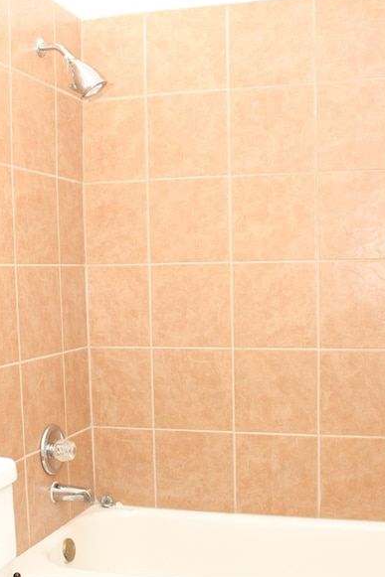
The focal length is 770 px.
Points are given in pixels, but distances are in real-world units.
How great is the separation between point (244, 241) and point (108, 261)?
53 cm

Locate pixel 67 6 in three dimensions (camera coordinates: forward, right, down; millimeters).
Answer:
(2905, -448, -1011)

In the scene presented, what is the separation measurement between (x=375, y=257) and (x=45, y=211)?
1149 millimetres

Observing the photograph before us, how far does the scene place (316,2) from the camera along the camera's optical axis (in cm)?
274

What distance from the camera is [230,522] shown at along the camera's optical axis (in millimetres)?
2754

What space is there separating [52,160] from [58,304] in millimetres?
499

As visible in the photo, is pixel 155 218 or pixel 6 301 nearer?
pixel 6 301

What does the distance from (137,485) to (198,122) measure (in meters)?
1.38

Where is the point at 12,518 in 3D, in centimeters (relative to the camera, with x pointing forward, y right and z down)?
(200, -47, 61)

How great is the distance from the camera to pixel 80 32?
2.99m

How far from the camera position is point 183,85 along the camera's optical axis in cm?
288

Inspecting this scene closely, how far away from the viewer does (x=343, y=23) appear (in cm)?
271

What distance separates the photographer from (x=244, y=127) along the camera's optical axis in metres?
2.81

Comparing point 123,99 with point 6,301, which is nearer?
point 6,301

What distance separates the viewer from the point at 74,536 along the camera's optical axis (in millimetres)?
2673

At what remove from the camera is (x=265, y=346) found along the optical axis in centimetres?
279

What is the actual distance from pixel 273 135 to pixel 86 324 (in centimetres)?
99

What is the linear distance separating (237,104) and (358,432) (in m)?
1.25

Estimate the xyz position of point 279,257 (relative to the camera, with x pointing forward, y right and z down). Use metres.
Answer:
(2.77, 0.31, -0.11)

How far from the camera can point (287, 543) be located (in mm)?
2692
